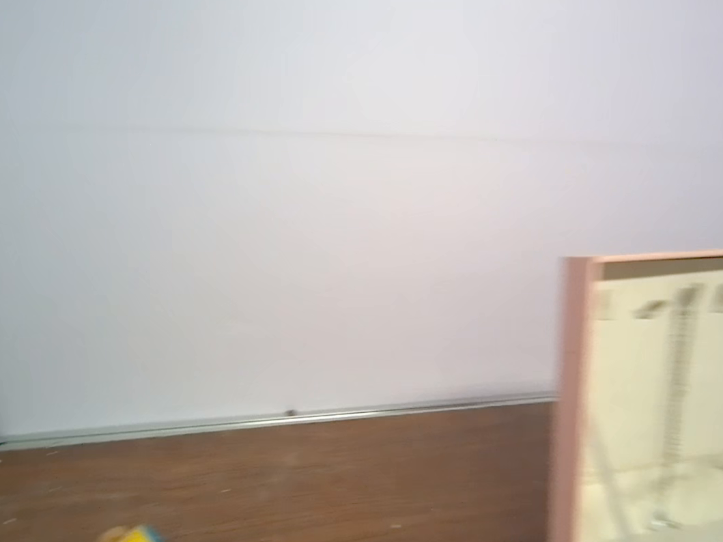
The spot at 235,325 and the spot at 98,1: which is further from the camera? The spot at 235,325.
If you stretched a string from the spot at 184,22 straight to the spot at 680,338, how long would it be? 47.5 cm.
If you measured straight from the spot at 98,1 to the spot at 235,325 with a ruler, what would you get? 31.1 cm.
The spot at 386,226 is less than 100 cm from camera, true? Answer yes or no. Yes.
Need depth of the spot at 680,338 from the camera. 25.0 cm.
